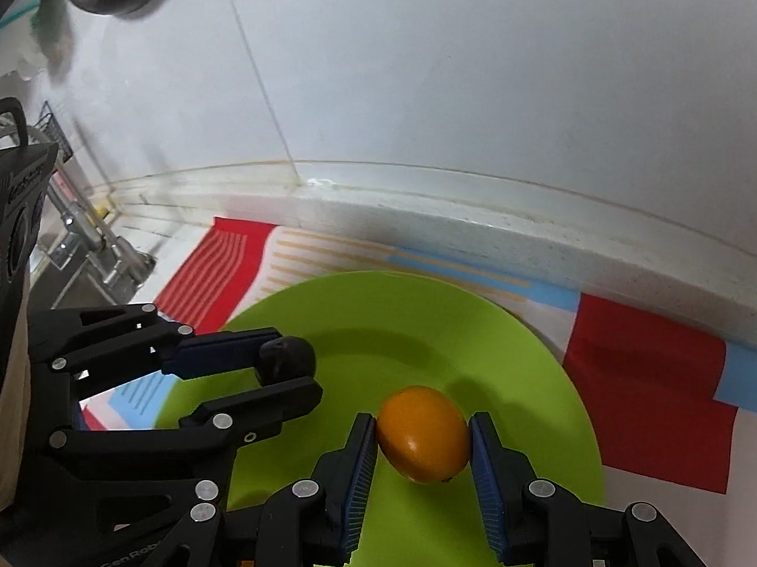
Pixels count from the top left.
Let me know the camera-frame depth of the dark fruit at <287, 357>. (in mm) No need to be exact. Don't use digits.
One hundred thirty-eight millimetres.
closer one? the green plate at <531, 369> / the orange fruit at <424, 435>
The orange fruit.
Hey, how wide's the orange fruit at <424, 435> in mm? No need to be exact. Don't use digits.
Twenty-eight millimetres.
